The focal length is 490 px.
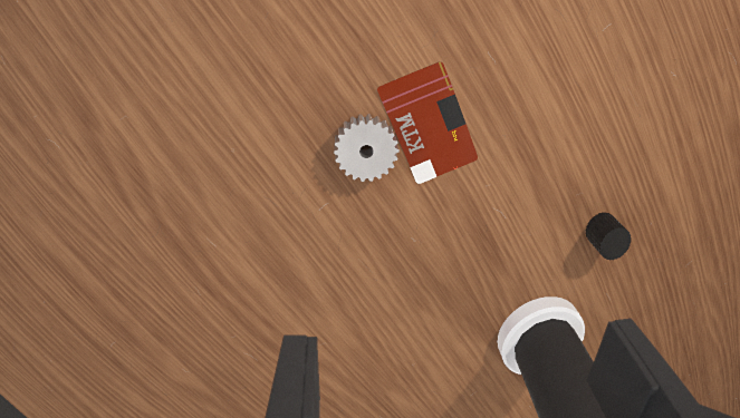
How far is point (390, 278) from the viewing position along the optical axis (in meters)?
0.43

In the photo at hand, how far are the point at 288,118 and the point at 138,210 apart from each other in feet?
0.51

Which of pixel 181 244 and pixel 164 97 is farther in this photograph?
pixel 181 244

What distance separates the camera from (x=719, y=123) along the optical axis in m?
0.39

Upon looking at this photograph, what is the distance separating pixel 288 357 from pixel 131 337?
16.72 inches

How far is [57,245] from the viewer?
1.314 ft

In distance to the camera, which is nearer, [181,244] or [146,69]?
[146,69]

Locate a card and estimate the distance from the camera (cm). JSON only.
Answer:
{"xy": [429, 122], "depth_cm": 37.4}

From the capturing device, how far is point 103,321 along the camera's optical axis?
0.44m

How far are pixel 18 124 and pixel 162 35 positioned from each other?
0.16 metres

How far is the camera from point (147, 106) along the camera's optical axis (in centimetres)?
35.4

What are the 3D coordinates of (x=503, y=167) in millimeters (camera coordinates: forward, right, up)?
(394, 110, 34)

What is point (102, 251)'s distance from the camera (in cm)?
40.6

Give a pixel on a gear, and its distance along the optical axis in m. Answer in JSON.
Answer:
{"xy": [365, 157], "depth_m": 0.364}

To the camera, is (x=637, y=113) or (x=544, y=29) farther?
(x=637, y=113)

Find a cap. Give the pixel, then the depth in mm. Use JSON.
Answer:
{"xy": [607, 235], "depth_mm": 393}

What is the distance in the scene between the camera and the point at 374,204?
1.318ft

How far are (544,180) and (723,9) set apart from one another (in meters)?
0.24

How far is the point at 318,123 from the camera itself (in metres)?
0.37

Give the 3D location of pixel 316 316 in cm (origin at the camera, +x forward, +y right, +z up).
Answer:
(44.7, -4.9, -9.9)
